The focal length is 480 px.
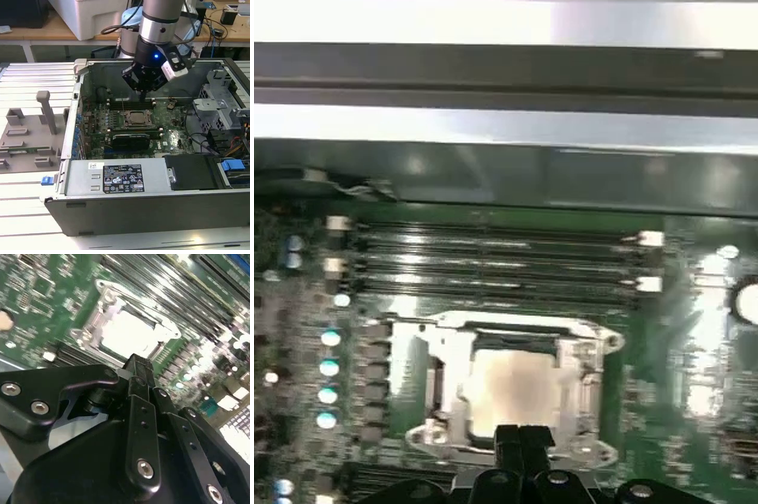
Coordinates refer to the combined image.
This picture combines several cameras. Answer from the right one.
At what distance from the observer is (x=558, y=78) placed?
89mm

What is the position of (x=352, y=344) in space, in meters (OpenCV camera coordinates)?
(-0.080, 0.048, 0.242)

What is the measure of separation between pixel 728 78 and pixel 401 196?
17.1 centimetres

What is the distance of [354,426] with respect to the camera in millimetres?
241

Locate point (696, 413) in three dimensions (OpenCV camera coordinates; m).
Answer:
(0.093, 0.079, 0.231)

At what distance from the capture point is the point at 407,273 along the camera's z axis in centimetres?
24.1

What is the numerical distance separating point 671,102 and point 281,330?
22.7 cm

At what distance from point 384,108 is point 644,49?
5.0 centimetres

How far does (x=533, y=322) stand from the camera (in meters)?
0.235

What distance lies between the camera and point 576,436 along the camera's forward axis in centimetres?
22.9

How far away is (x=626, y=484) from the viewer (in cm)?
10.8

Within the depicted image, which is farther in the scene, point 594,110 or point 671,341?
point 671,341

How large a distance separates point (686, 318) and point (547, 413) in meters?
0.082

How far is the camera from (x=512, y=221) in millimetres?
239

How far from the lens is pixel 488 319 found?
237mm

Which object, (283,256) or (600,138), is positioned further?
(283,256)
